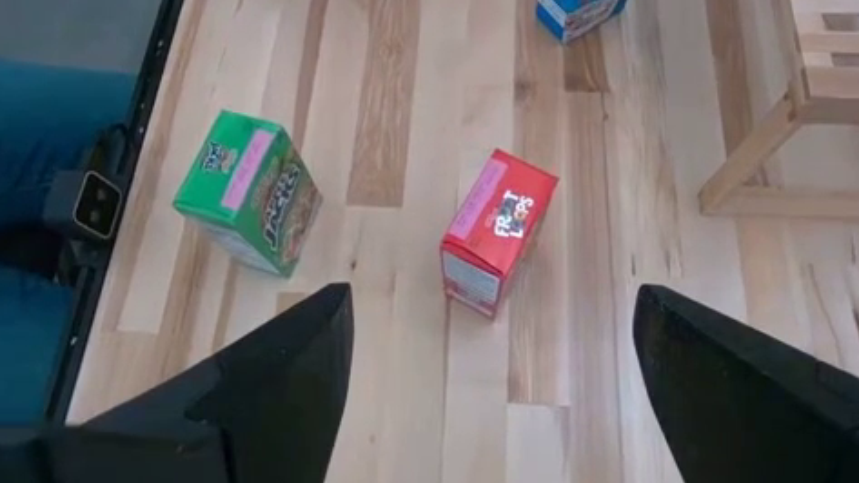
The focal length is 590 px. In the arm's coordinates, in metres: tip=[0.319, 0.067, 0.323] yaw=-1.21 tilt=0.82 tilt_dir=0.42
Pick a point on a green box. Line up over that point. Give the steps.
Green box: at (247, 195)
Spot straight below the gripper: (487, 450)
Gap right in the picture ≈ -0.144 m
Gap up in the picture ≈ 0.136 m
Picture right, in the arm's axes = (cos(yaw), sin(yaw)) = (cos(-1.21), sin(-1.21)) = (0.353, -0.936)
Picture up, in the arm's axes = (-sin(yaw), cos(yaw)) = (0.936, 0.353)
Move = gap right · picture right + gap up · picture up = -0.144 · (0.353, -0.936) + 0.136 · (0.936, 0.353) = (0.076, 0.183) m
Goal = tip + move = (0.319, 0.067) + (0.076, 0.183) = (0.395, 0.250) m
Length of the move = √(0.076² + 0.183²) = 0.198 m
Lined up already (within 0.02 m)? 0.198 ≥ 0.02, so no
